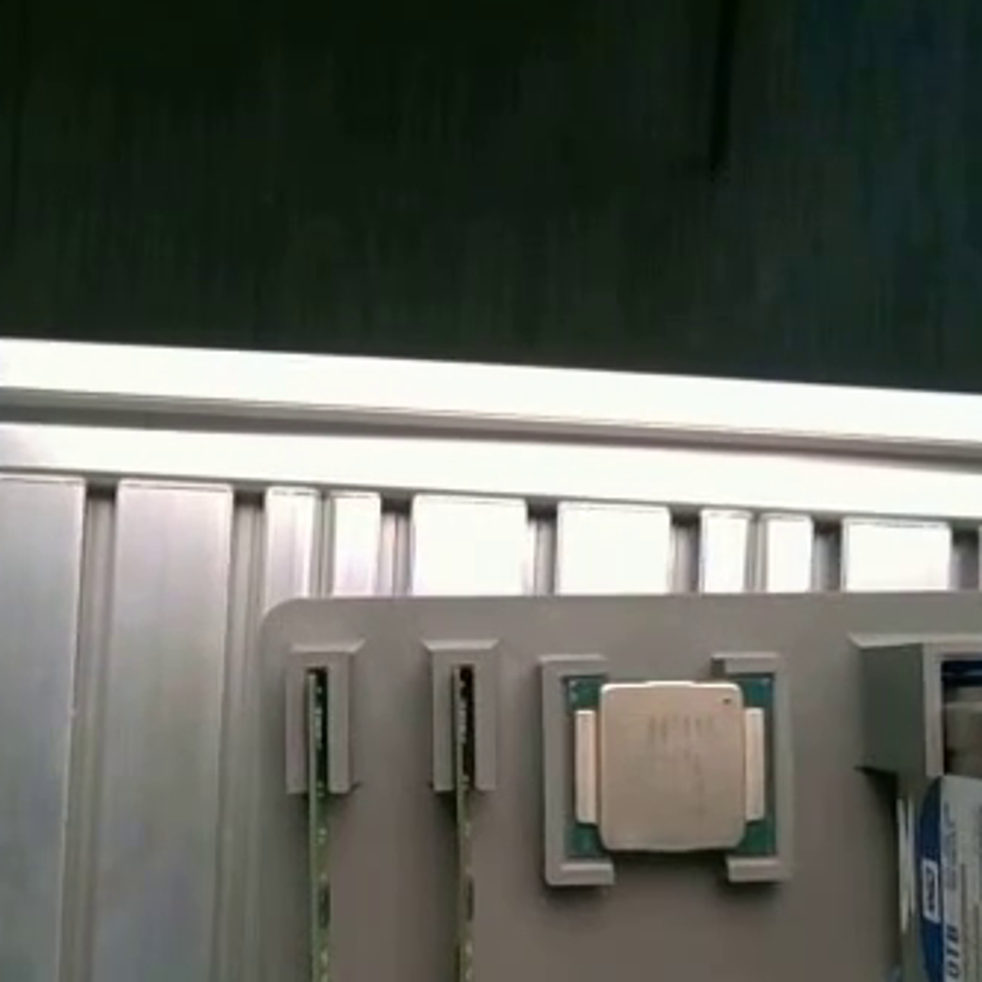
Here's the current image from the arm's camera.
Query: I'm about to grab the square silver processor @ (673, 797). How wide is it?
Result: About 3.8 centimetres, judging by the image.
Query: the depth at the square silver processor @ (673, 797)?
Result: About 29.7 centimetres.
